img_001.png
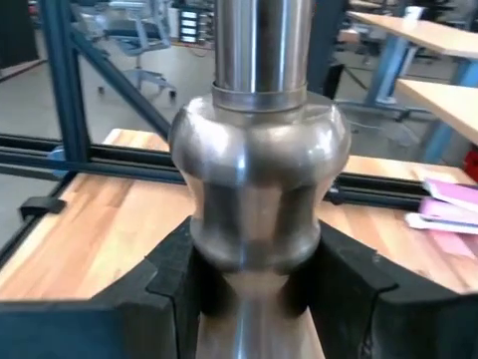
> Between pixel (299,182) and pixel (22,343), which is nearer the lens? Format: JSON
{"answer": "pixel (22,343)"}
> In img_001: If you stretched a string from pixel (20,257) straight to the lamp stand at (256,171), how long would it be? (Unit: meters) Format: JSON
{"answer_m": 0.432}
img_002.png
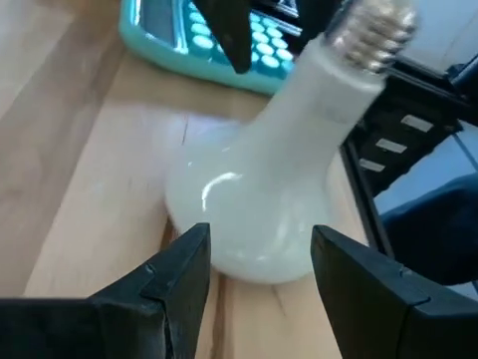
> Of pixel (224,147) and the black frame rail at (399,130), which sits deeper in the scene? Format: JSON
{"answer": "black frame rail at (399,130)"}
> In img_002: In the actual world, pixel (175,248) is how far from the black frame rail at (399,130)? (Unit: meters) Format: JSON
{"answer_m": 0.453}
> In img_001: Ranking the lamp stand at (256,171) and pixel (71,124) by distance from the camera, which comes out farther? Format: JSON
{"answer": "pixel (71,124)"}
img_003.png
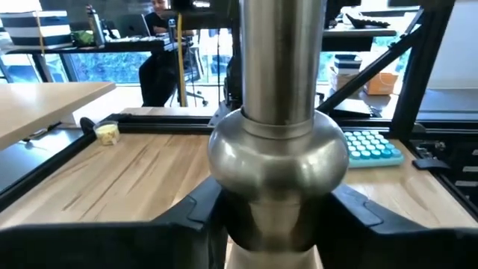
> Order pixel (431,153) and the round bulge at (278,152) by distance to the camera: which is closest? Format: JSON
{"answer": "round bulge at (278,152)"}
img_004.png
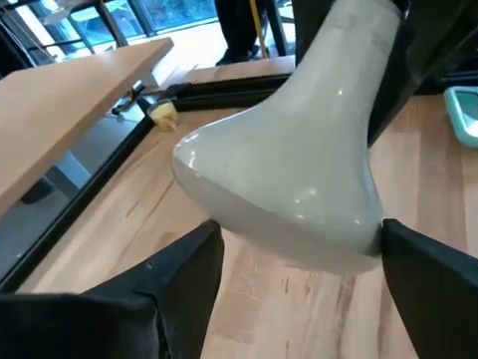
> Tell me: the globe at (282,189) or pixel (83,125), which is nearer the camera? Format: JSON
{"answer": "globe at (282,189)"}
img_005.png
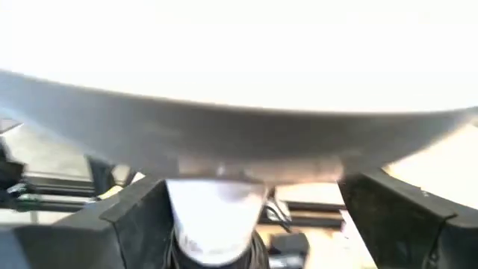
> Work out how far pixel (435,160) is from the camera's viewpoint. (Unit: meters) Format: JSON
{"answer_m": 0.804}
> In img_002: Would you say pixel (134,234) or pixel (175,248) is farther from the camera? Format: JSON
{"answer": "pixel (134,234)"}
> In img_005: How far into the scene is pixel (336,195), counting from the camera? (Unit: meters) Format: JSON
{"answer_m": 0.695}
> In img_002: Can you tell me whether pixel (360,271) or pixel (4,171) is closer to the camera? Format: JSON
{"answer": "pixel (360,271)"}
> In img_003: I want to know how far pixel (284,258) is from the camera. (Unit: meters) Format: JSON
{"answer_m": 0.078}
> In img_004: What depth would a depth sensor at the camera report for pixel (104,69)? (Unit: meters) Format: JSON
{"answer_m": 0.804}
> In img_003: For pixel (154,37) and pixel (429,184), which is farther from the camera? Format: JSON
{"answer": "pixel (154,37)"}
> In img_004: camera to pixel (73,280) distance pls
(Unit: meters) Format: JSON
{"answer_m": 0.444}
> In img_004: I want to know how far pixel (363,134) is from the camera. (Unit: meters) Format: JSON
{"answer_m": 0.109}
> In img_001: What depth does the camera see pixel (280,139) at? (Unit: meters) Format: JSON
{"answer_m": 0.066}
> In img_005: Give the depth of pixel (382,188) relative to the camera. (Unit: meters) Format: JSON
{"answer_m": 0.081}
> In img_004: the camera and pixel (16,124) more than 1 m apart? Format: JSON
{"answer": false}
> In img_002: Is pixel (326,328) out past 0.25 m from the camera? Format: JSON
{"answer": false}
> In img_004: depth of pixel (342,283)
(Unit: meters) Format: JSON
{"answer_m": 0.302}
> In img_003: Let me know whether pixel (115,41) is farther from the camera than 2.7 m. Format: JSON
{"answer": false}
